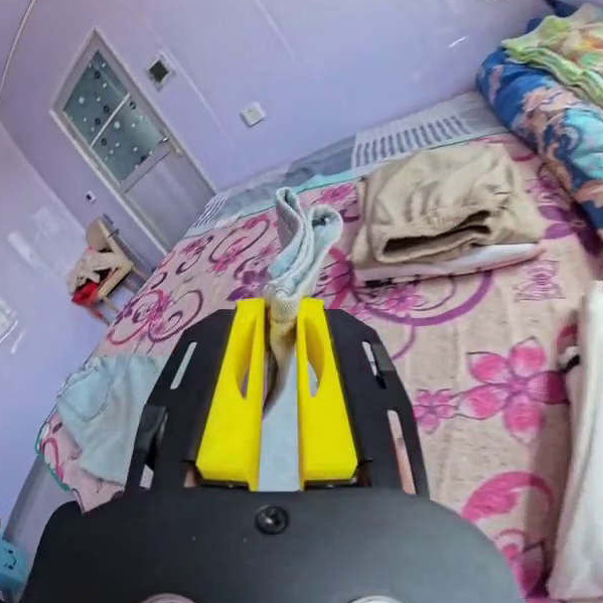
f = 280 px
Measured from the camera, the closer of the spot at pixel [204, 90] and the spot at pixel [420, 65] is the spot at pixel [420, 65].
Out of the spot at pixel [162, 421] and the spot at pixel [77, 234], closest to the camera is the spot at pixel [162, 421].
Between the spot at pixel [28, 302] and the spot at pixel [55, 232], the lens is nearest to the spot at pixel [28, 302].
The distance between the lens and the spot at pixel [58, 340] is 1.82 metres.
